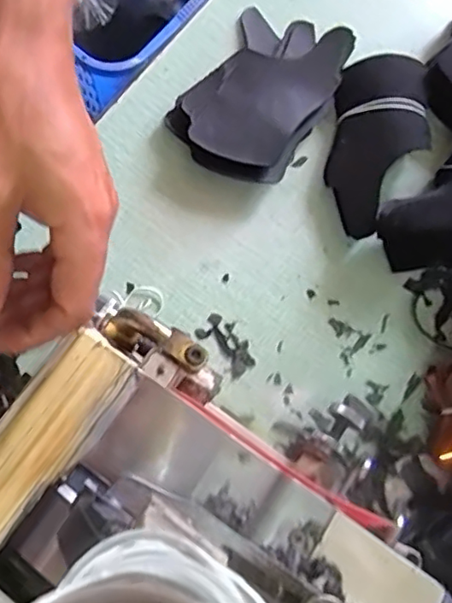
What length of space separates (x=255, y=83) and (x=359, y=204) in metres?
0.128

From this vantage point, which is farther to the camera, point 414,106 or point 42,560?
point 414,106

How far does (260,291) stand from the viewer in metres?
0.462

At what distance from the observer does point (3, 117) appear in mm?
218

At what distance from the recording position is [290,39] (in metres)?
0.497

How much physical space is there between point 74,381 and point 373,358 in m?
0.253

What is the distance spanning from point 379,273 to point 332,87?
0.154 m

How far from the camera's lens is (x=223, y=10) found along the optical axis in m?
0.505

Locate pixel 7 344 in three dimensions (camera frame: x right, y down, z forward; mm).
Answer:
(-99, 19, 253)

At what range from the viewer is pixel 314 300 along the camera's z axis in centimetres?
46.9

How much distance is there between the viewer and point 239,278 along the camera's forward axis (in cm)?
46.2

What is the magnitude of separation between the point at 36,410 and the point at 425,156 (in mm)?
372

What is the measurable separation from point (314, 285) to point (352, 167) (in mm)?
99

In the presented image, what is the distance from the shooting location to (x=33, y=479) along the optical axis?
0.901ft

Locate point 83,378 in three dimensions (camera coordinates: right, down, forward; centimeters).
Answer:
(-7.3, 3.8, 29.2)

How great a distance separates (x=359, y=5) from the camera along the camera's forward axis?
0.525 m

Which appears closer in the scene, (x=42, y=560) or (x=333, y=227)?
(x=42, y=560)

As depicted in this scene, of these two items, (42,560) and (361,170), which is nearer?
(42,560)

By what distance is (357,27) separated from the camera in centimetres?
51.3

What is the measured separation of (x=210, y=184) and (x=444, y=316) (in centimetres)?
20.9

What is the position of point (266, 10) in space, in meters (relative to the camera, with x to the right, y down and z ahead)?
(0.032, -0.256, 0.510)
